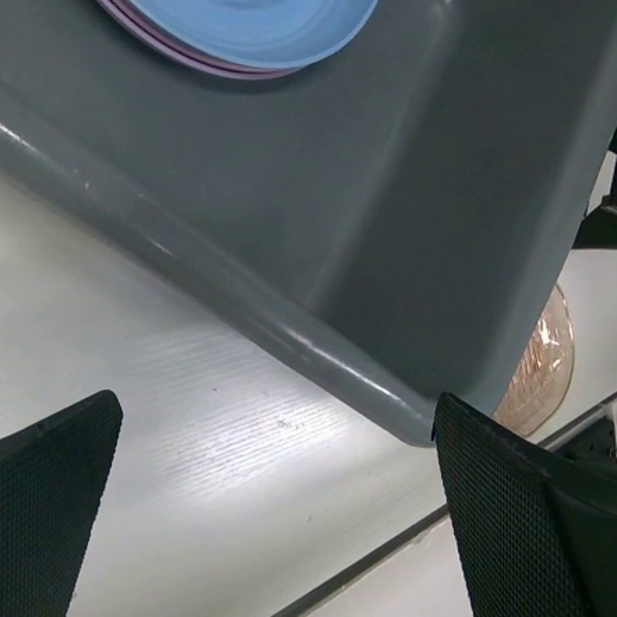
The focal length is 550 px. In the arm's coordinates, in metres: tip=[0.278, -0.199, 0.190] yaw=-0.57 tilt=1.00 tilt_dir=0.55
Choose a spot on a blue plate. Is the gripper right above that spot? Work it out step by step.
Blue plate: pixel (257, 34)
Spot straight below the gripper: (99, 363)
Error right in the picture ≈ 0.074 m
Error up in the picture ≈ 0.181 m
Picture right, in the arm's axes = (cos(yaw), sin(yaw)) = (cos(-0.57), sin(-0.57)) = (0.842, -0.540)
Picture up, in the arm's axes = (-sin(yaw), cos(yaw)) = (0.540, 0.842)
Move = error right × picture right + error up × picture up = 0.074 × (0.842, -0.540) + 0.181 × (0.540, 0.842) = (0.160, 0.112) m
Target = tip + move = (0.278, -0.199) + (0.160, 0.112) = (0.438, -0.087) m
Distance to move = √(0.160² + 0.112²) = 0.195 m
Lined up (within 0.02 m)? 0.195 ≥ 0.02, so no
